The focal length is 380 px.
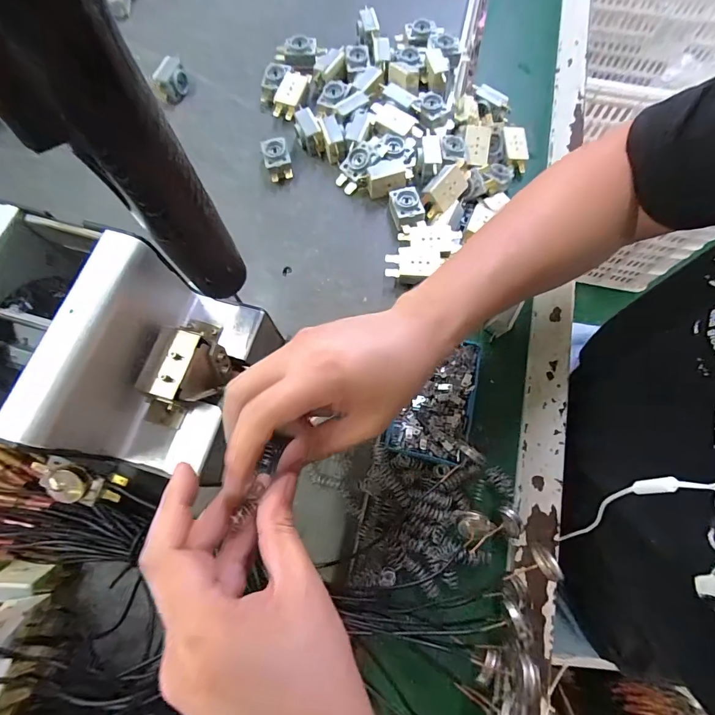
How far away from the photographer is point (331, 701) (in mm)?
151

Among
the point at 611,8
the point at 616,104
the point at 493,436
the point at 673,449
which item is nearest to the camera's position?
the point at 673,449

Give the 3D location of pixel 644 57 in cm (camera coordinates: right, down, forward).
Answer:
(66.3, -69.2, 88.3)

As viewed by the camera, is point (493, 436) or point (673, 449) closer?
point (673, 449)

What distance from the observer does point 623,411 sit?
1.010 ft

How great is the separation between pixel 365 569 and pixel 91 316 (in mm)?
260

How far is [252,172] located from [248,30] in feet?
0.718

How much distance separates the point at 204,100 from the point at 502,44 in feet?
1.300

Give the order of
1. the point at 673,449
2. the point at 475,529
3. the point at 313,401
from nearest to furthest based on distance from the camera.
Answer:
1. the point at 313,401
2. the point at 673,449
3. the point at 475,529

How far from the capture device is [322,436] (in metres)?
0.218

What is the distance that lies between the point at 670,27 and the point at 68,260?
1.232 m

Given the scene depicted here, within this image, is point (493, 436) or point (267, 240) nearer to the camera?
point (493, 436)

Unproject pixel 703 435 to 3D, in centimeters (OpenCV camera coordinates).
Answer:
(22.0, 5.0, 24.3)

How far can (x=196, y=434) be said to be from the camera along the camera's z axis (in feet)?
0.838

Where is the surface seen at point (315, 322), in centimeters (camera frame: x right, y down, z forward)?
(-3.9, -3.3, 35.9)

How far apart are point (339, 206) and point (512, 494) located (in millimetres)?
321

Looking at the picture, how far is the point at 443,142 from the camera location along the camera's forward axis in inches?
15.43

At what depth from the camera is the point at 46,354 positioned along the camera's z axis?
19.9 centimetres

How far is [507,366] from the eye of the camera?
14.81 inches

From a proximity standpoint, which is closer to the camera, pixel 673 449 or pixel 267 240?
pixel 673 449

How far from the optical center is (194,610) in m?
0.148

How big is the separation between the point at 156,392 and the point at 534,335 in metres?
0.336

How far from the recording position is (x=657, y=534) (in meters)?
0.254
